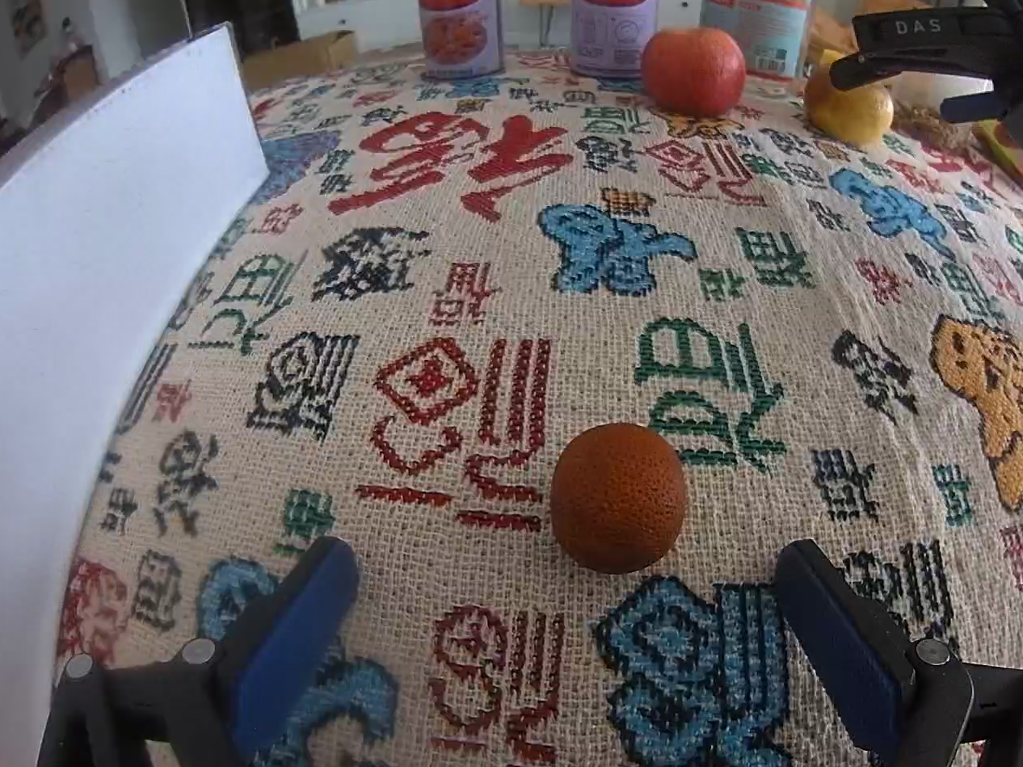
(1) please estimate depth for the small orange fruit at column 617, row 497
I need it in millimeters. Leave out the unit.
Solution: 95
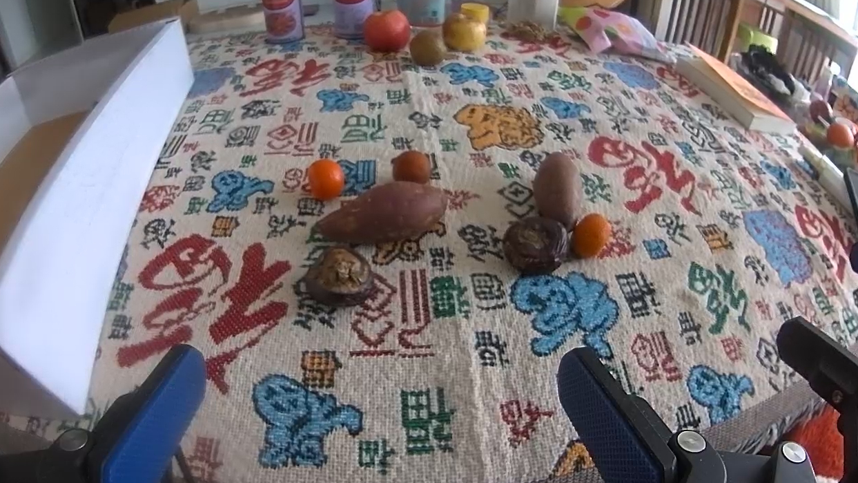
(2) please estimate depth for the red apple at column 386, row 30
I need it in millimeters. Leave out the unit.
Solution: 549
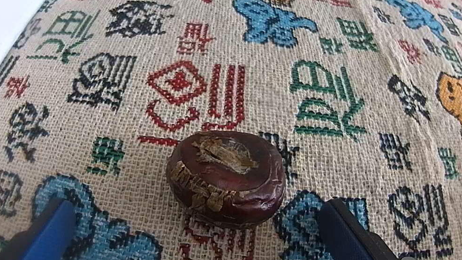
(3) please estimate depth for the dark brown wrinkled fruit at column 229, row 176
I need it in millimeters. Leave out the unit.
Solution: 94
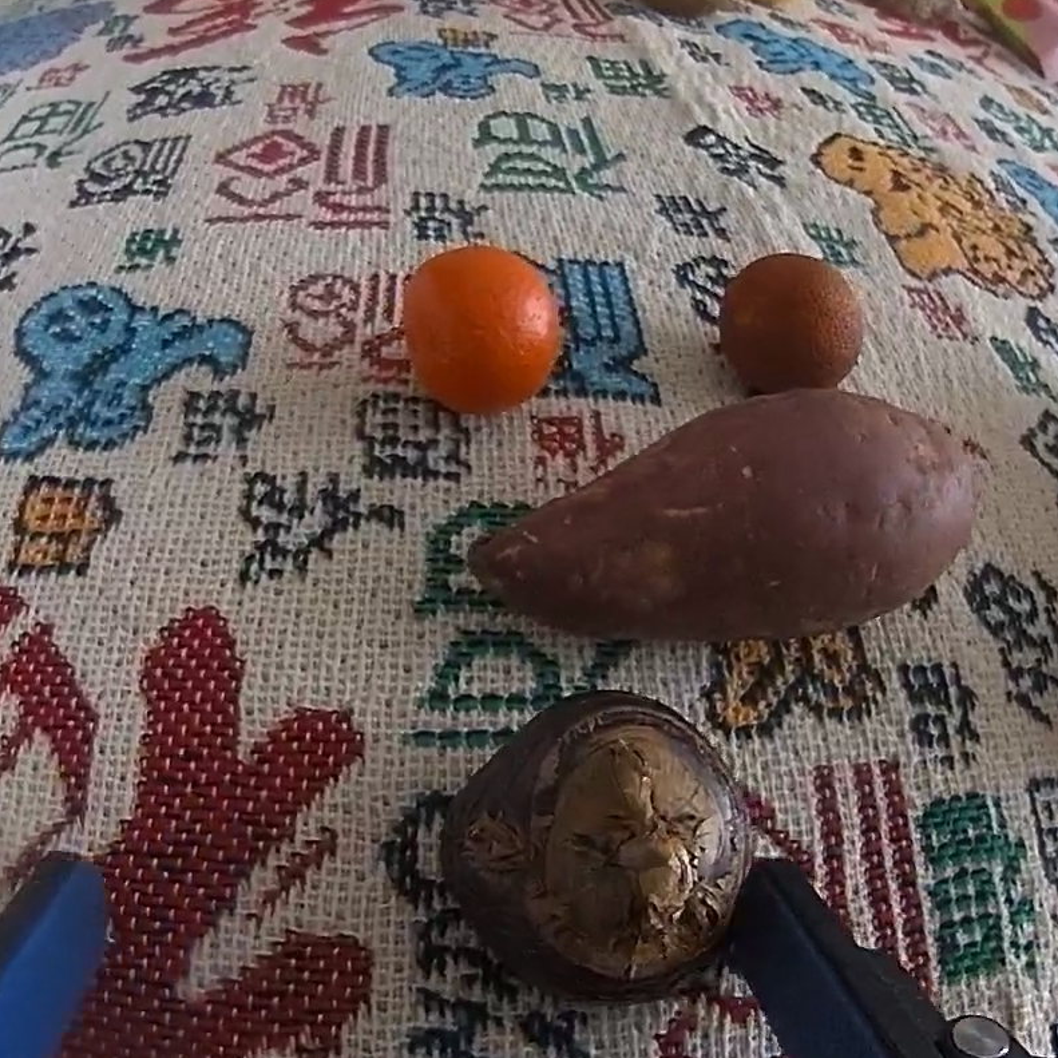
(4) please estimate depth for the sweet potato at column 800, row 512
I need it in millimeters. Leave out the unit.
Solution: 112
